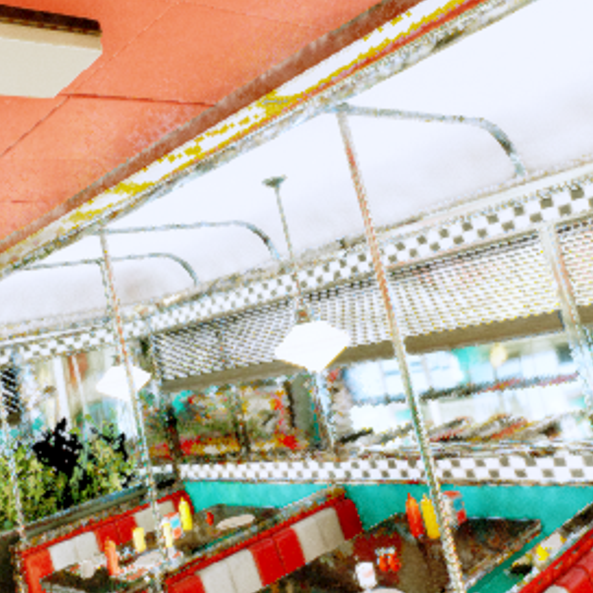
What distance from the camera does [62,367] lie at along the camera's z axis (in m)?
6.98

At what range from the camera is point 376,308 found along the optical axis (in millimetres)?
4880

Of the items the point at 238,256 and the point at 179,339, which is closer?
the point at 238,256

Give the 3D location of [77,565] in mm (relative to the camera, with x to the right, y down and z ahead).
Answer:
(-1647, 1972, 5244)

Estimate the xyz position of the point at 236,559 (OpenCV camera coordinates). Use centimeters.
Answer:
(-39, 158, 438)

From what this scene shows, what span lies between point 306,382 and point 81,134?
10.2ft

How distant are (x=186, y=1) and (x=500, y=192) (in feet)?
8.36

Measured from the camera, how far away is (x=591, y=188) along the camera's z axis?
3761mm

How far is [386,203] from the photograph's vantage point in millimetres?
4505

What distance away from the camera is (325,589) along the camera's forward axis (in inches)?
150

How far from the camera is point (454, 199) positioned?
13.7 feet

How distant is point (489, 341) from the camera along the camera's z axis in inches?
168

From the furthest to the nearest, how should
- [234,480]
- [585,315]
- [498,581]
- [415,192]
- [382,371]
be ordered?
[234,480] > [382,371] > [415,192] > [585,315] > [498,581]

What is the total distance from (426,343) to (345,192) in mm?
1092

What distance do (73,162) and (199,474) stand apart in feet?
13.1

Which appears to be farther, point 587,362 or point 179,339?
point 179,339

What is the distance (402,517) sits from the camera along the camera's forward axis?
4.80 m

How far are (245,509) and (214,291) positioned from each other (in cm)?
182

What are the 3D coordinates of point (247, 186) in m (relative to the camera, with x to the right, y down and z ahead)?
(-0.30, -0.65, 3.97)

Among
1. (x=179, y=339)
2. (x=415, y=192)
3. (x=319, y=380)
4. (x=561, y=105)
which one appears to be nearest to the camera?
(x=561, y=105)

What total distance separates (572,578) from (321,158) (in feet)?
7.36

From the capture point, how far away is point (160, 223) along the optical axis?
4.46 m

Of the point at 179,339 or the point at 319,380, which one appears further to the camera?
the point at 179,339
